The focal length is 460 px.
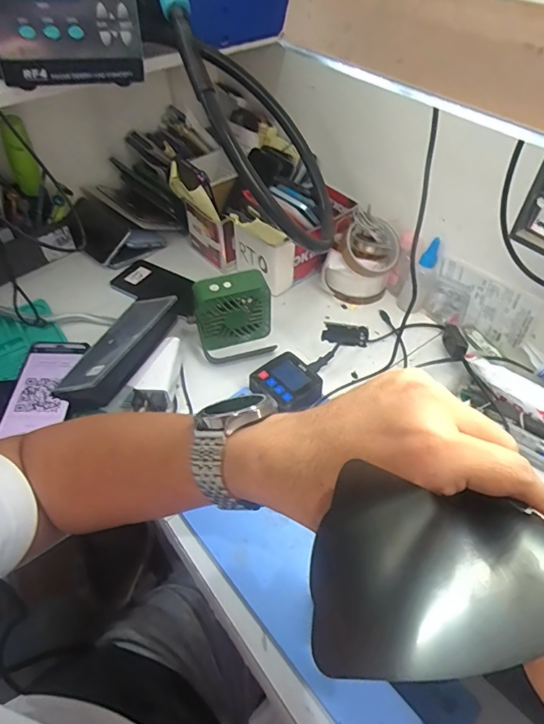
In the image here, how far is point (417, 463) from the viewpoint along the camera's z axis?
19.1cm

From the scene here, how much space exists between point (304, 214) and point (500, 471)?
0.532 metres

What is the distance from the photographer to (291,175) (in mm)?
713

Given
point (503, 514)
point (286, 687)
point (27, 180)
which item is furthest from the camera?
point (27, 180)

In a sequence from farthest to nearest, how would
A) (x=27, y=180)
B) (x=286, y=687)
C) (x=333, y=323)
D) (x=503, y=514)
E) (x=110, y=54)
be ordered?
(x=27, y=180) → (x=333, y=323) → (x=110, y=54) → (x=286, y=687) → (x=503, y=514)

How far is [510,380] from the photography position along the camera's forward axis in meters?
0.527

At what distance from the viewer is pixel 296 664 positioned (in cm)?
38.1

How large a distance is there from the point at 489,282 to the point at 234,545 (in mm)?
450

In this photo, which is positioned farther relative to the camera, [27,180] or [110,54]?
[27,180]

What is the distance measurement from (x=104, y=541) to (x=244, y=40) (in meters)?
0.962

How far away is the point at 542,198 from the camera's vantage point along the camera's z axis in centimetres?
38.2

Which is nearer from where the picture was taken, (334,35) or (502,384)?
(334,35)

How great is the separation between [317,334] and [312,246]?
4.92 inches

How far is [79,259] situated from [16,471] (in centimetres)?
51.9

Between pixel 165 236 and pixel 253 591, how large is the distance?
58.3 centimetres

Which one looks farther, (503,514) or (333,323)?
(333,323)

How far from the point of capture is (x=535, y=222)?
39.7 cm

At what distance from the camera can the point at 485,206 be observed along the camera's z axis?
1.864 ft

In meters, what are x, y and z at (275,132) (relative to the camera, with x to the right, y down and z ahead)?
(0.005, -0.382, 0.756)

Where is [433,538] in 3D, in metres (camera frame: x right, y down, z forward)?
(0.079, 0.087, 0.224)

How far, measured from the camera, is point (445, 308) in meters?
0.653

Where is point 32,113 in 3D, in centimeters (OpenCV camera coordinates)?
(-30.1, -31.3, 57.3)

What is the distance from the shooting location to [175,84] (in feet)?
2.443
